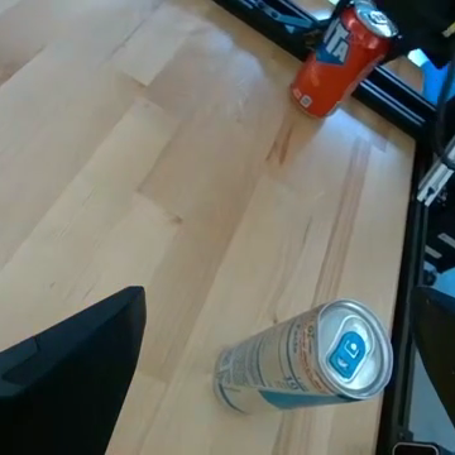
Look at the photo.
width across the can at (305, 362) (cm) = 4.9
